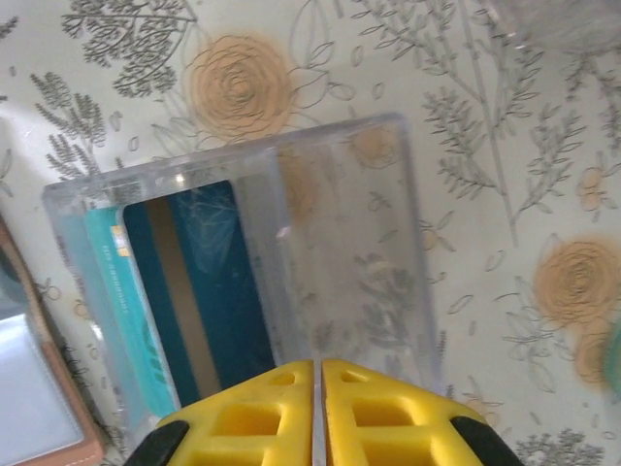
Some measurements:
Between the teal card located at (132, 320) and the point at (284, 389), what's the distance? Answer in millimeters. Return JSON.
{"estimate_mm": 87}
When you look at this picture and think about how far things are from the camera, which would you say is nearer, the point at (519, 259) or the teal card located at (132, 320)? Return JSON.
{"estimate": "teal card located at (132, 320)"}
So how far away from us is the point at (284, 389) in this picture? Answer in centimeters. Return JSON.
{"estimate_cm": 7.4}
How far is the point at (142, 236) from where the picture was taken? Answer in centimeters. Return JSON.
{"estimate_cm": 12.3}
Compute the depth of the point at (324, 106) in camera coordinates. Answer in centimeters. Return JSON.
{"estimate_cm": 15.0}
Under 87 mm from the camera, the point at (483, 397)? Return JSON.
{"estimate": false}
